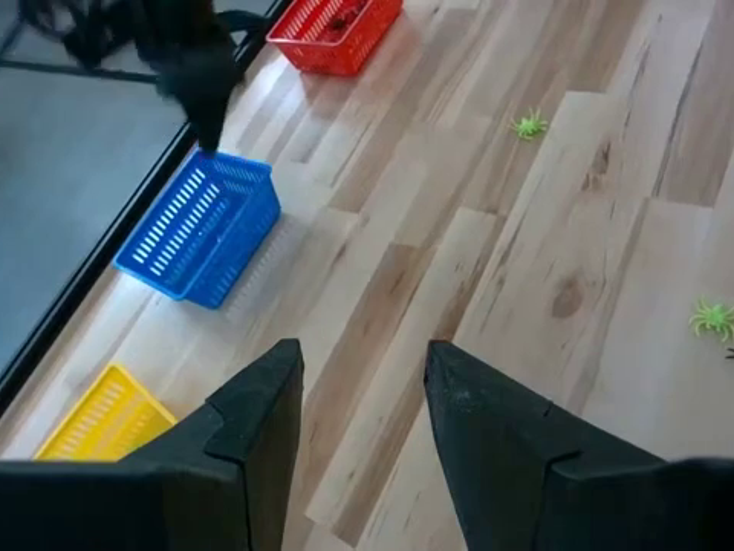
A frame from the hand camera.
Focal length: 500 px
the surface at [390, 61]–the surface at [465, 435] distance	556 mm
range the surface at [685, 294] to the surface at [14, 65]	4301 mm
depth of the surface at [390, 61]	570 mm
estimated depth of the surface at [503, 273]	398 mm
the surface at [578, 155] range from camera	430 mm
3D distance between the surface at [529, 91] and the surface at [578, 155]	93 mm
